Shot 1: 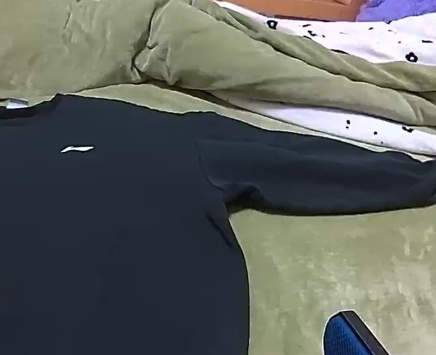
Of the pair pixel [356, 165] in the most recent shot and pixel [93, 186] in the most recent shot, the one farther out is pixel [356, 165] in the most recent shot.
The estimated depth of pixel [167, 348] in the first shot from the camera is 0.316 m.
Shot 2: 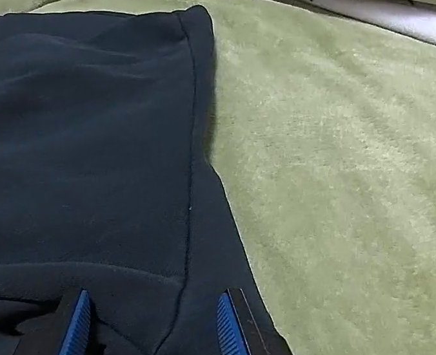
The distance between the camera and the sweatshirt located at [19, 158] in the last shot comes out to 0.170 m.
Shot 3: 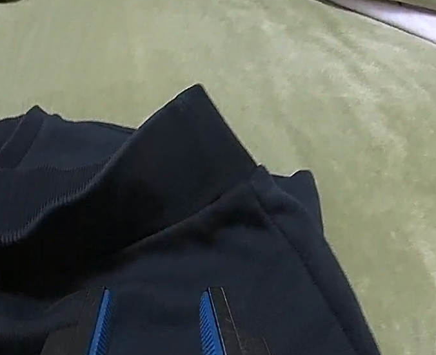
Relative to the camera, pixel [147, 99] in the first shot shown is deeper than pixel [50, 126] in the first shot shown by 0.113 m.
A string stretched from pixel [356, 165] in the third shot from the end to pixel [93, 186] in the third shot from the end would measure 0.377 m.
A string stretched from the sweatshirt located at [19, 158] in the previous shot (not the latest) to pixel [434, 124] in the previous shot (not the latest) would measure 0.237 m.
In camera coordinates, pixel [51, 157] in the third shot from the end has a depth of 0.529 m.
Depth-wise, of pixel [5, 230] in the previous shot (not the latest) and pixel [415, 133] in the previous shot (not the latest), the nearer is pixel [5, 230] in the previous shot (not the latest).
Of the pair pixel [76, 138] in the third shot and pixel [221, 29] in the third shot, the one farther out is pixel [221, 29] in the third shot.
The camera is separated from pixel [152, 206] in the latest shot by 0.183 m.
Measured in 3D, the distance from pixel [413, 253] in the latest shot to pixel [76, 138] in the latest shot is 0.236 m.
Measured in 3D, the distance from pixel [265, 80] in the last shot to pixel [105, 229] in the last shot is 0.216 m.
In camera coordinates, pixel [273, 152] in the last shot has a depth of 0.278 m.
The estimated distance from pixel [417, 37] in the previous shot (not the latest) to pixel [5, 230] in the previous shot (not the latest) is 0.352 m.
